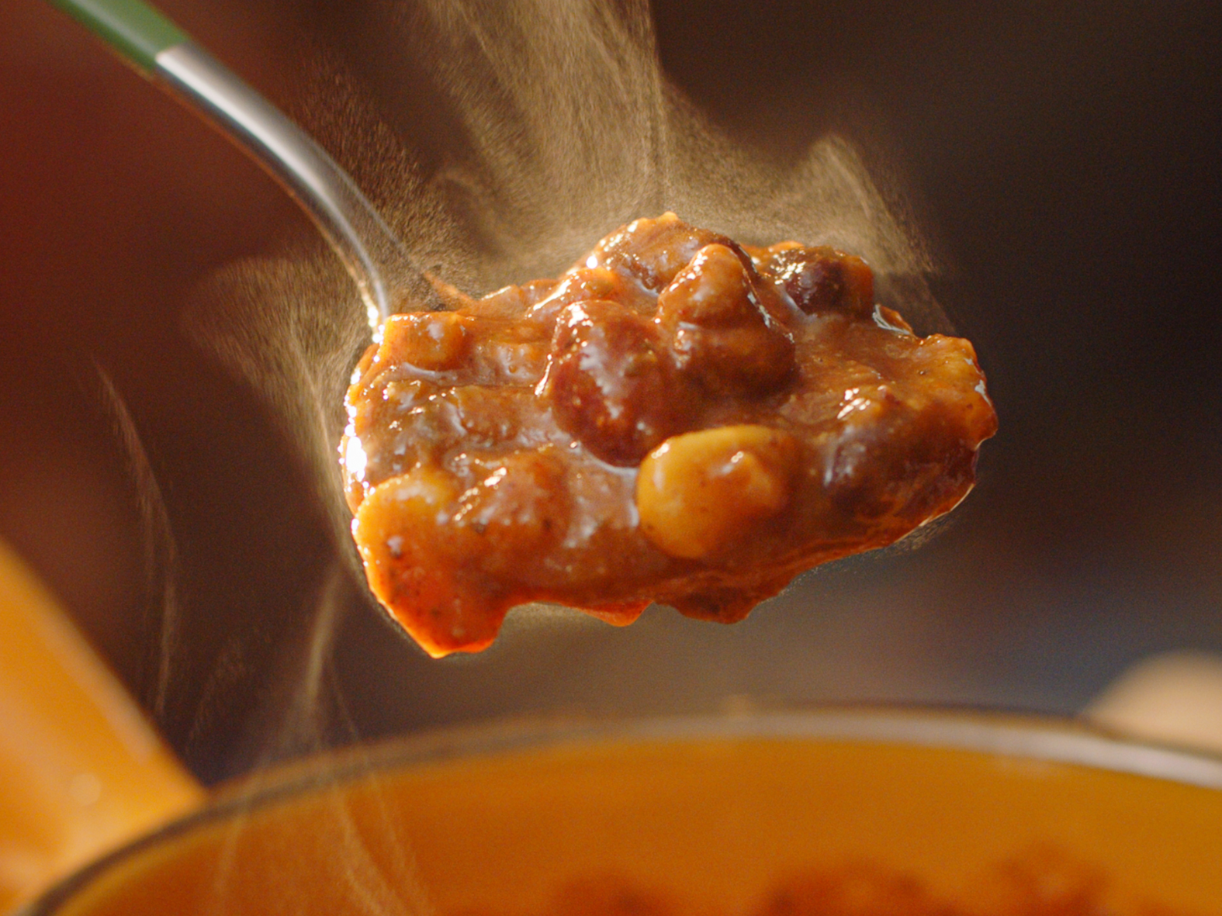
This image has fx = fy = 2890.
Question: Please work out how wide the corn kernel at x=714, y=487 is. In centimetres, please.
Answer: 0.8

Question: So how far away from us is the corn kernel at x=714, y=487 in this picture (centimetres)?
Answer: 18.5

Question: How far does the corn kernel at x=714, y=487 extend at its longest (centimetres)?
Answer: 1.1

